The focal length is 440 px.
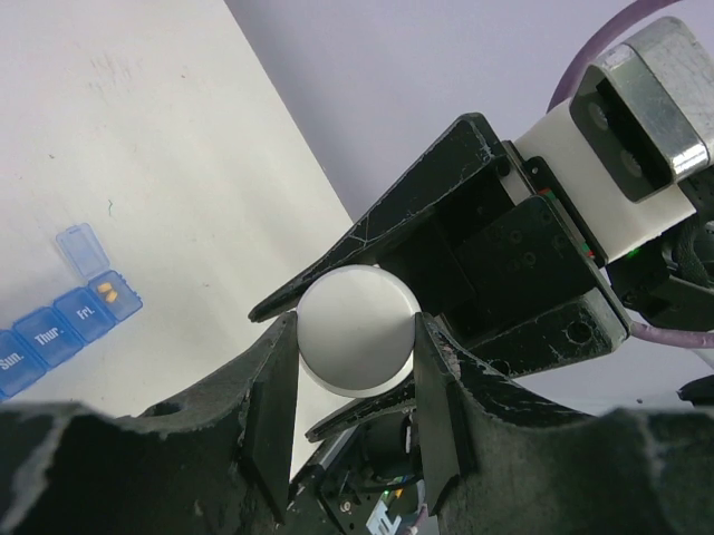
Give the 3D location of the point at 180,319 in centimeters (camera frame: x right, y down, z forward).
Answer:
(-16.8, 4.8, 39.8)

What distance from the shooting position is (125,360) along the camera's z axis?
0.346 metres

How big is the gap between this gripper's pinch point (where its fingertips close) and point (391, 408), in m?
0.046

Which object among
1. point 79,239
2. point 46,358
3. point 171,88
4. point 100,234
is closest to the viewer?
point 46,358

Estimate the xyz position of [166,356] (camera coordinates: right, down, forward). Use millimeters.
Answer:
(-170, 77, 374)

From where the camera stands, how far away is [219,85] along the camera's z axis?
0.586 meters

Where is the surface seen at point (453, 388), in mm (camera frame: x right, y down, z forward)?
(17, 24, 85)

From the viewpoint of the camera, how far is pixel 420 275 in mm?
208

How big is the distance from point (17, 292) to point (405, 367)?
1.022ft

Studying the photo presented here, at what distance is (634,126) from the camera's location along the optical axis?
0.121 meters

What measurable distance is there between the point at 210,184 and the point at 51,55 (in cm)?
18.3

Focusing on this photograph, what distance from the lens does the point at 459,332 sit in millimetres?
206

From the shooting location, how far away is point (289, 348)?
109 mm

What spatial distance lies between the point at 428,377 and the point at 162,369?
33.3 cm

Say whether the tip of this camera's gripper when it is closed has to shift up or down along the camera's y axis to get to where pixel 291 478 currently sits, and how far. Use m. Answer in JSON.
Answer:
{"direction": "down", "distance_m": 0.033}

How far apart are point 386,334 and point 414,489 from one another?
0.471 m

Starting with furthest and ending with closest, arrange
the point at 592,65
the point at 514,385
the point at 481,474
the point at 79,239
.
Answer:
1. the point at 79,239
2. the point at 592,65
3. the point at 514,385
4. the point at 481,474

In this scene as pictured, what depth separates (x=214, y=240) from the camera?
46.9 centimetres

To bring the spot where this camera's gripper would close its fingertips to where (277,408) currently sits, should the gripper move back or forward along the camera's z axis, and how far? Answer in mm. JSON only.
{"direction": "back", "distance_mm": 61}

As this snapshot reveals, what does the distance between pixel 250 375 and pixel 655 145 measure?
0.120 meters

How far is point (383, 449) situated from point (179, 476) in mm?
461

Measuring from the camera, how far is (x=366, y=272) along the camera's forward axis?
0.137m

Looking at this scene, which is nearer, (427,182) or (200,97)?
(427,182)

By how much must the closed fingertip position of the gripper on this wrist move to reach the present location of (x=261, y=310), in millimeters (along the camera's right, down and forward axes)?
(-40, -1, 33)

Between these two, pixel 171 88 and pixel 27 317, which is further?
pixel 171 88

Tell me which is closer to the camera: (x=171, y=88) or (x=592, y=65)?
(x=592, y=65)

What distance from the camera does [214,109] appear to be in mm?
556
